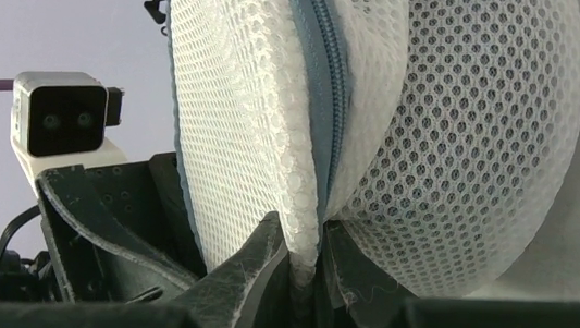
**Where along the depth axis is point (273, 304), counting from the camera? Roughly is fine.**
10 centimetres or so.

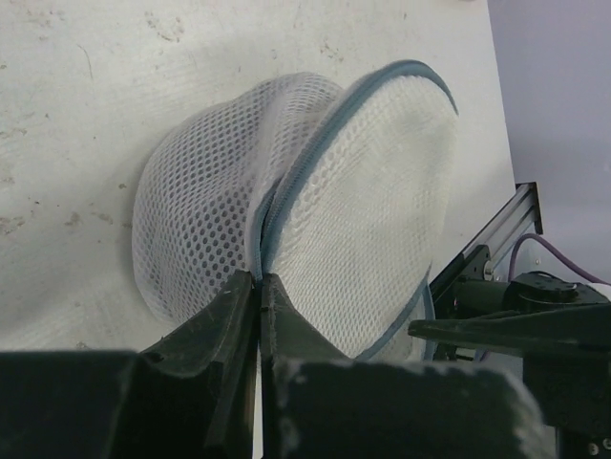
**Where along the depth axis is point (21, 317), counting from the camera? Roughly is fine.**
19 centimetres or so.

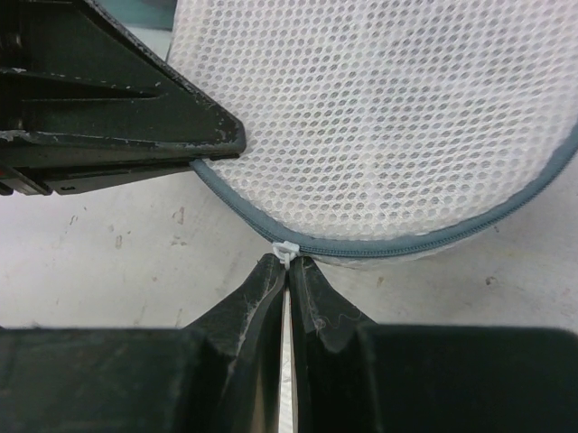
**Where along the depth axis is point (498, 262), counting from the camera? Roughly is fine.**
22 centimetres or so.

